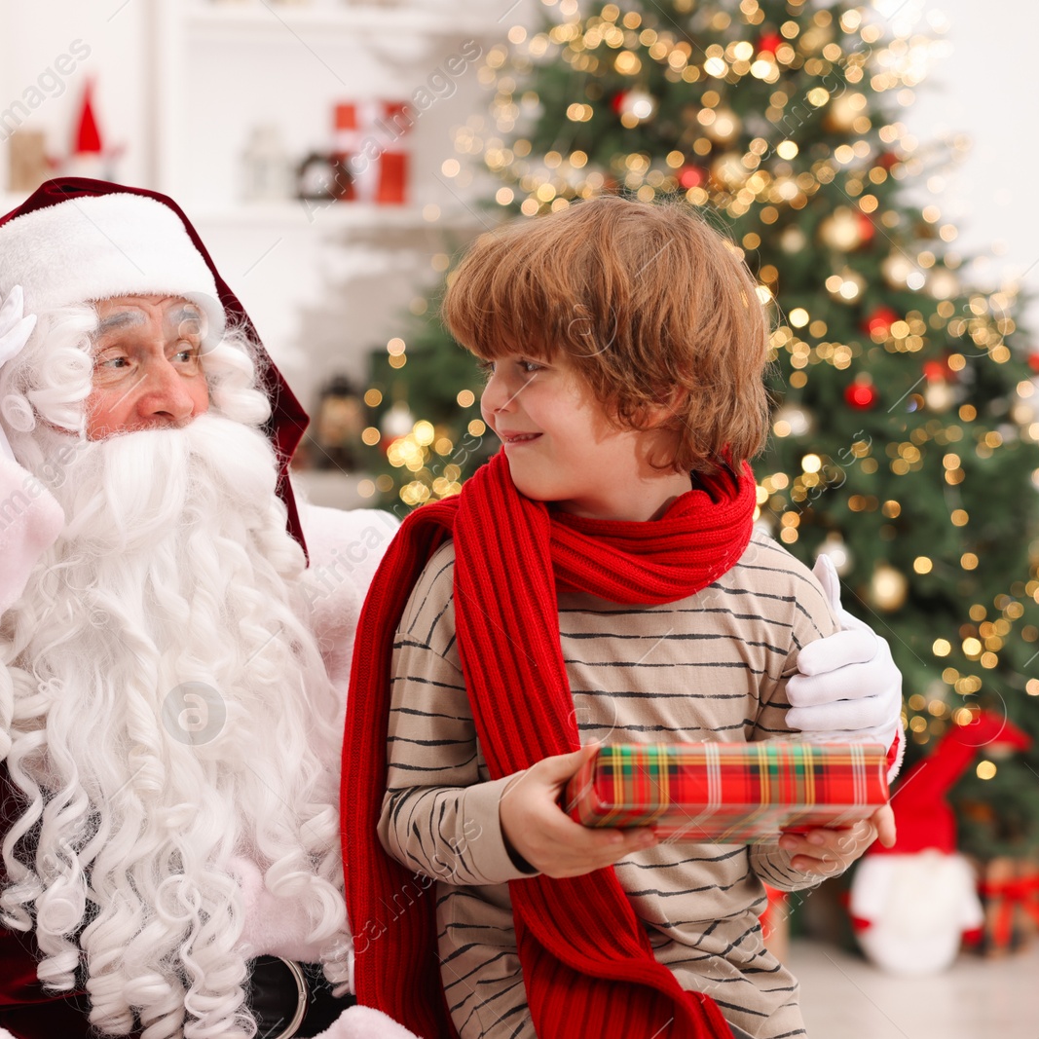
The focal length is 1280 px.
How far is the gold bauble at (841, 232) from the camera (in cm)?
319.3
